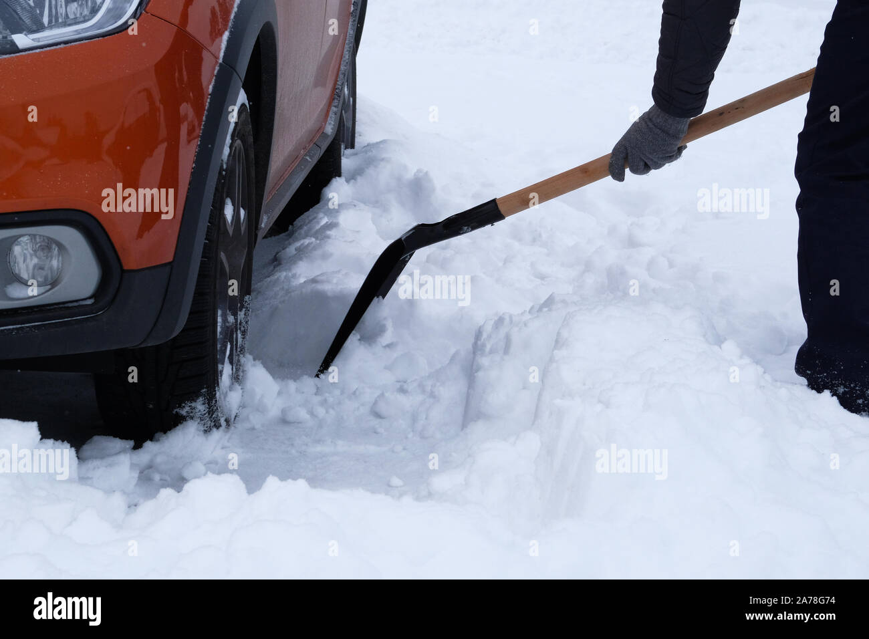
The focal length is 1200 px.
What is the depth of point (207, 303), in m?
1.780
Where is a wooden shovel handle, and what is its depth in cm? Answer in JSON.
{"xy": [692, 134], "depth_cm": 218.3}
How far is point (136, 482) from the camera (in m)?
1.841
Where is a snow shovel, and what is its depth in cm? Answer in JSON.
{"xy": [536, 197], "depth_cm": 227.0}
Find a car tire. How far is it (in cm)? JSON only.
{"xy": [207, 327], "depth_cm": 179.4}
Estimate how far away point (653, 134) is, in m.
2.150
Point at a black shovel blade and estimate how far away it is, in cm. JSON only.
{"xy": [400, 261], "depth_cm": 240.5}
